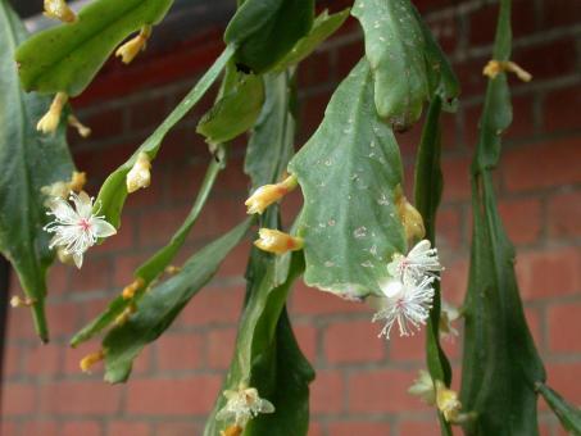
(1) The brick at (173, 395), length end to end in metres?
Solution: 0.20 meters
(2) How far from the camera would you say the brick at (173, 395) is in metres?
Solution: 3.52 meters
